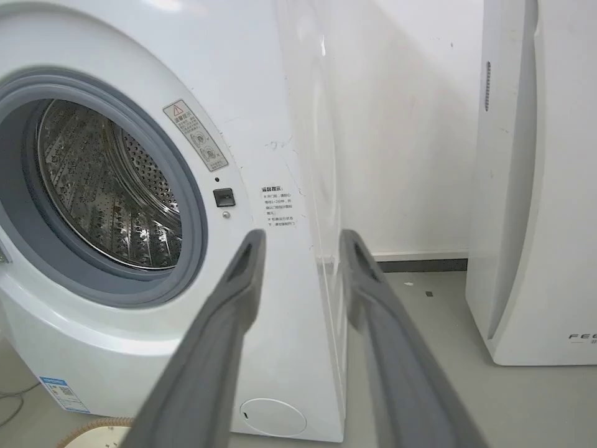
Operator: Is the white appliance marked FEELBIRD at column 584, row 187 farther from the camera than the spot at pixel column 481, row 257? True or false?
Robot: false
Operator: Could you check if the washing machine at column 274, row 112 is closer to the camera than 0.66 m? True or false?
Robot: true
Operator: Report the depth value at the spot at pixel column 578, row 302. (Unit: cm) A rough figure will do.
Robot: That's 50 cm.
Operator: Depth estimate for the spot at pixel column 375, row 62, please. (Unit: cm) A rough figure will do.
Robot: Its depth is about 70 cm.
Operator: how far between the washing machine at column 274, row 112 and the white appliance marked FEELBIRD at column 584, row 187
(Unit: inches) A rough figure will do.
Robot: roughly 17 in
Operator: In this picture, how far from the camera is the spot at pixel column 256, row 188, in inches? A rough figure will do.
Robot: Roughly 13 in.
